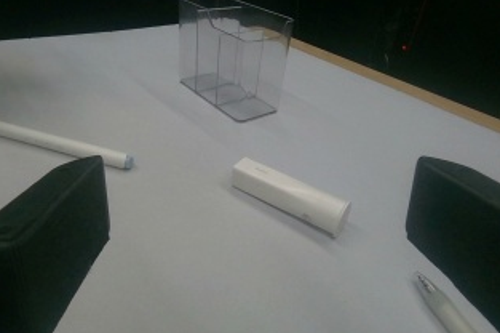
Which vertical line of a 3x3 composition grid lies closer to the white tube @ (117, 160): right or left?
left

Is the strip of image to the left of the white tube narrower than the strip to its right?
yes

